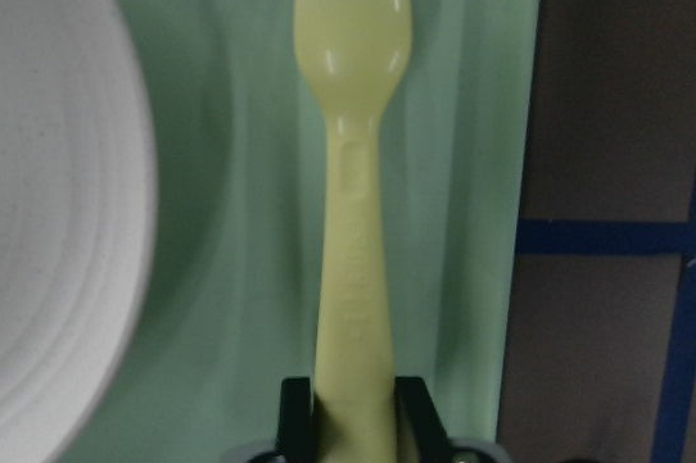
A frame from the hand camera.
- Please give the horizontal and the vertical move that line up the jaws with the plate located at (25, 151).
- 85 mm to the left, 71 mm up
